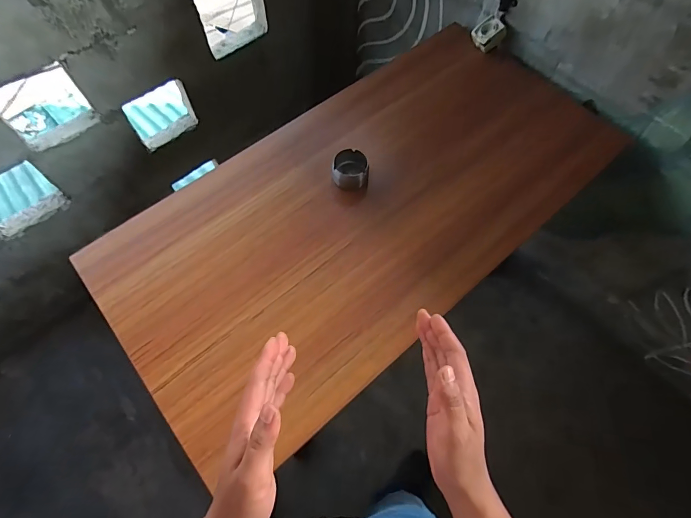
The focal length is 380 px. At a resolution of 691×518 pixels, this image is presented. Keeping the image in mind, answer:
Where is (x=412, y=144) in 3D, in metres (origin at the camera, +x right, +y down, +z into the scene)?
(0.163, -0.280, 0.925)

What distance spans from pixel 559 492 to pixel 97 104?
2.04 m

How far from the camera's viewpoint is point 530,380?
4.904 feet

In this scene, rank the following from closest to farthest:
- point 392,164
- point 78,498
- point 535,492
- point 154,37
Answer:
1. point 392,164
2. point 154,37
3. point 78,498
4. point 535,492

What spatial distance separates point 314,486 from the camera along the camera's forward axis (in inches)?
47.11

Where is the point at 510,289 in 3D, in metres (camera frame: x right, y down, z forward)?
(0.699, 0.129, 1.601)

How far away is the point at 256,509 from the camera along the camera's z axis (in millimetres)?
290

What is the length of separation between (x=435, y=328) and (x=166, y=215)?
698 mm

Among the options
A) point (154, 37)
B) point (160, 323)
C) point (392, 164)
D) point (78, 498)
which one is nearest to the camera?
point (160, 323)

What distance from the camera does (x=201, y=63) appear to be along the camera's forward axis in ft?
4.31

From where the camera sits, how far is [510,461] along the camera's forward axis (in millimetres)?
1455

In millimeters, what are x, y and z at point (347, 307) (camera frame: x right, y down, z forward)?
(5, 97, 760)

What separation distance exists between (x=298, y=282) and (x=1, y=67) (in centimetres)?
94.9

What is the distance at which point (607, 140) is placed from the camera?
3.049 feet

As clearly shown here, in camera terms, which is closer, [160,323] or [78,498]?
[160,323]

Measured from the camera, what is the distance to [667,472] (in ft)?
4.91

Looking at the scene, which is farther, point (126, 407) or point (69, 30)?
point (126, 407)

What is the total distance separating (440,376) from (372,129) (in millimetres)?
756

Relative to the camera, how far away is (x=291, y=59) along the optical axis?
1499 mm

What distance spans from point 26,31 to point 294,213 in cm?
81.5

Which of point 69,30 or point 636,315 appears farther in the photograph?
point 636,315

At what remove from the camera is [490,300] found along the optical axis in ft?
5.31

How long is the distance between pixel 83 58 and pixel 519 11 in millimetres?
1209
